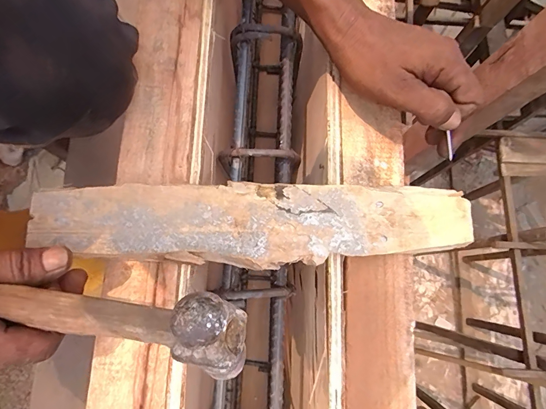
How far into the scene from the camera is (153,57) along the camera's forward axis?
1.044ft

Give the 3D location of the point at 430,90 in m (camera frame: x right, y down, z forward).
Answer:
(0.116, -0.084, 0.260)

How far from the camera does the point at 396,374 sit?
27.9 cm

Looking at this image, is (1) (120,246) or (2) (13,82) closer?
(2) (13,82)

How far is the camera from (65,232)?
0.263 metres

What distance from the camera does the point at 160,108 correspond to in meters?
0.309

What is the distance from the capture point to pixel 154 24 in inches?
12.74

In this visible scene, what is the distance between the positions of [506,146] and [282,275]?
1930mm

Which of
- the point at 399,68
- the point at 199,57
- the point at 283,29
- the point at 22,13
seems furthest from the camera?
the point at 283,29

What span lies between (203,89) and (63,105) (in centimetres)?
12.2

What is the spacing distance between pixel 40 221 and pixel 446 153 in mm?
330

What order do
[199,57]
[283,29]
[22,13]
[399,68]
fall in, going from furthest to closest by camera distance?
[283,29] → [199,57] → [399,68] → [22,13]

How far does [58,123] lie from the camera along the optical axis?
23.6cm

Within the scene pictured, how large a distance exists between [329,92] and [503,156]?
6.210 ft

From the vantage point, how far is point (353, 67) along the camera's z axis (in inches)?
10.83

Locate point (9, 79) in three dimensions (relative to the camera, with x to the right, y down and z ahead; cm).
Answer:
(-16.0, -7.6, 21.4)

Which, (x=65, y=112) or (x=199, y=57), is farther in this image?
(x=199, y=57)

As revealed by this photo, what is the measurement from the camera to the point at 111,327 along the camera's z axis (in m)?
0.194

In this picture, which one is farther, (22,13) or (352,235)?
(352,235)

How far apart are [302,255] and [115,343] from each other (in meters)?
0.158

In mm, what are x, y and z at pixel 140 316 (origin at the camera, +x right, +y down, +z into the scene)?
(-73, 62, 194)

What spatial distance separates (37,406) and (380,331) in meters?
0.574

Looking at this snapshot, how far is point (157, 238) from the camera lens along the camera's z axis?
26.8 centimetres
